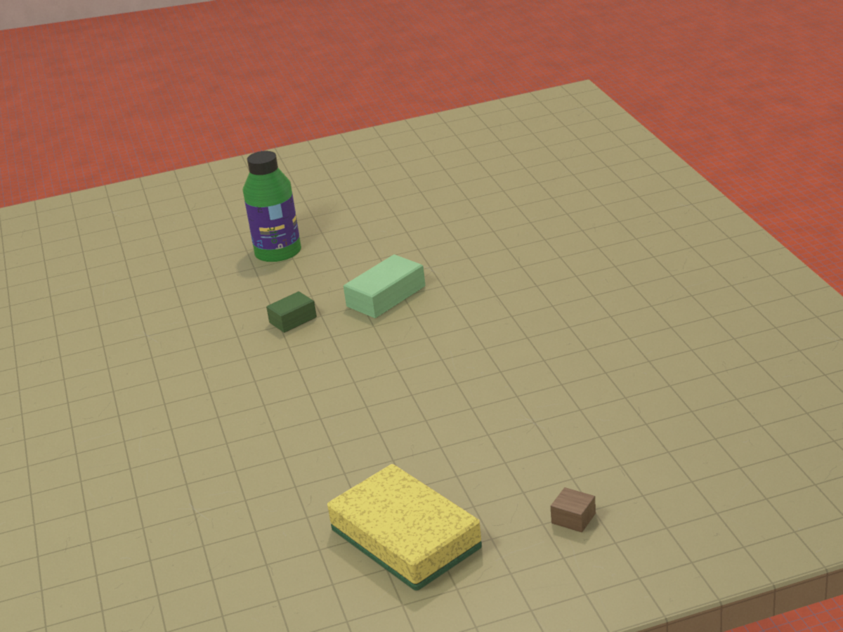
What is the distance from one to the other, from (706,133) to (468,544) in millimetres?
2292

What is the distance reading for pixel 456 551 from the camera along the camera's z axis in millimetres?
1028

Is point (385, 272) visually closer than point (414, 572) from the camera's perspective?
No

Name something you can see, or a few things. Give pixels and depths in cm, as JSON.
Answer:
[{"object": "block", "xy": [291, 312], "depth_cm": 133.0}, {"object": "bottle", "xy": [270, 209], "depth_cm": 142.5}]

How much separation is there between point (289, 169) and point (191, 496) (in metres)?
0.60

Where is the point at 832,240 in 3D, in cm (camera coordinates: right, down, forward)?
(79.5, -14.6, 270.7)

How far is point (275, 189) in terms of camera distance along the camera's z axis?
55.86 inches

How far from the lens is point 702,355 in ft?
4.05

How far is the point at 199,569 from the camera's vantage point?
1059 millimetres

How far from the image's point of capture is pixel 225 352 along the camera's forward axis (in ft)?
4.32

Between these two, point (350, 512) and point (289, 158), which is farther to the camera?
point (289, 158)

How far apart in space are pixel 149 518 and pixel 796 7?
3.09 metres

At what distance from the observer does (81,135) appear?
3517mm

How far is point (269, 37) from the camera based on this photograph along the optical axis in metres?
3.98

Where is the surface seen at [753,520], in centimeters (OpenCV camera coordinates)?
(24.7, 15.3, 104.4)

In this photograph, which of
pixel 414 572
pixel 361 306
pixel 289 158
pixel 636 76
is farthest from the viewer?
pixel 636 76

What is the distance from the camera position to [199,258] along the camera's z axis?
58.27 inches

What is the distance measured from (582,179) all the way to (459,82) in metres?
2.07
